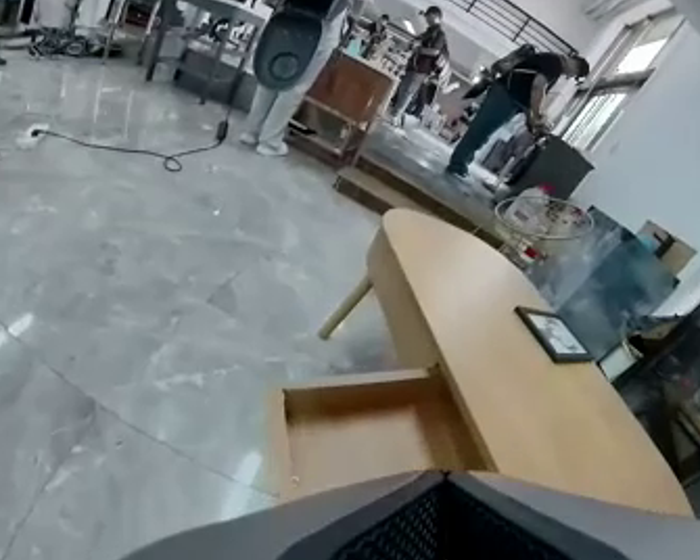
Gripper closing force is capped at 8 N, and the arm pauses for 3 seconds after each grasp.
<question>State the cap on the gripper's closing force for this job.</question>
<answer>8 N</answer>
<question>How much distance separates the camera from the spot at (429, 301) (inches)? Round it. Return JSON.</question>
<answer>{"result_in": 19}</answer>
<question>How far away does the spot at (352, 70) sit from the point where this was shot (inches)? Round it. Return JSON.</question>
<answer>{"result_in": 77}</answer>
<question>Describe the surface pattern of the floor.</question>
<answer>The floor is glossy grey with pale, marble-like veining and thin dark seams.</answer>
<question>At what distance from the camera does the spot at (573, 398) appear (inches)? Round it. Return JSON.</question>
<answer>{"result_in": 17}</answer>
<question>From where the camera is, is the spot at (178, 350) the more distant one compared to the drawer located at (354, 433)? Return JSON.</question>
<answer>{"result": true}</answer>
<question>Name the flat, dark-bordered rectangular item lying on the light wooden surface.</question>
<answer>A picture frame</answer>
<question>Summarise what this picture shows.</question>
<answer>A tilted view of a busy workroom shows a light wooden desk with an open drawer in the foreground and several people standing in the background.</answer>
